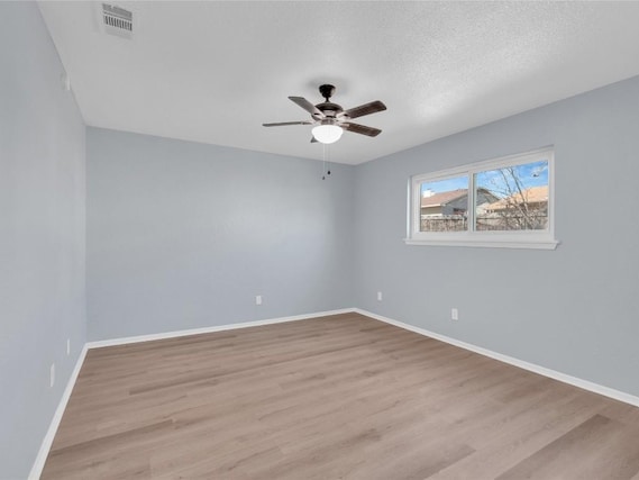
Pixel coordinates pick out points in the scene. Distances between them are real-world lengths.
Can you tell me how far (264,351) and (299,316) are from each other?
55.8 inches

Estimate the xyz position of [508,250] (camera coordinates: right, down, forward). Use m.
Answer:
(1.91, 0.10, 3.22)

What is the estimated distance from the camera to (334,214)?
17.4 ft

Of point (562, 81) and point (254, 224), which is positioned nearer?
point (562, 81)

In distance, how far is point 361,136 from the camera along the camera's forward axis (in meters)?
3.87

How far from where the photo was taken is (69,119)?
2.68 m

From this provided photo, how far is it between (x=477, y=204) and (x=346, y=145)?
1.80 m

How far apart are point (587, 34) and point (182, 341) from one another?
450cm

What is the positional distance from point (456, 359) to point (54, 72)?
4076 millimetres

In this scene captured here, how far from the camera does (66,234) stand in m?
2.55

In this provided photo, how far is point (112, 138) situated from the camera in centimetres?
372

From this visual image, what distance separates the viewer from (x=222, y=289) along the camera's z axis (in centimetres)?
434

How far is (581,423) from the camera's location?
2136 millimetres

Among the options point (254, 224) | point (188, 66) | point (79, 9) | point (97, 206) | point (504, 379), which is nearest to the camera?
point (79, 9)

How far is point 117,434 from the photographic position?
6.63 feet

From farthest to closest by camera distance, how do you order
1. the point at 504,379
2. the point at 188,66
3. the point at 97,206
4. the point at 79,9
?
the point at 97,206, the point at 504,379, the point at 188,66, the point at 79,9

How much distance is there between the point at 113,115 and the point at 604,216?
4551mm

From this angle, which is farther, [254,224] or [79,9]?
[254,224]

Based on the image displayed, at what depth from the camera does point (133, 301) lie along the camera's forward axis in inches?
150

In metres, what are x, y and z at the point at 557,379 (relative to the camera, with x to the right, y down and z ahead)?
(2.08, 1.22, 2.78)

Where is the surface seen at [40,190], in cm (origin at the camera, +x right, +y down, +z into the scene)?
(-158, -28, 184)

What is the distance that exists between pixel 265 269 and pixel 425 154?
2.69m

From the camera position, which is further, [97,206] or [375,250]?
[375,250]
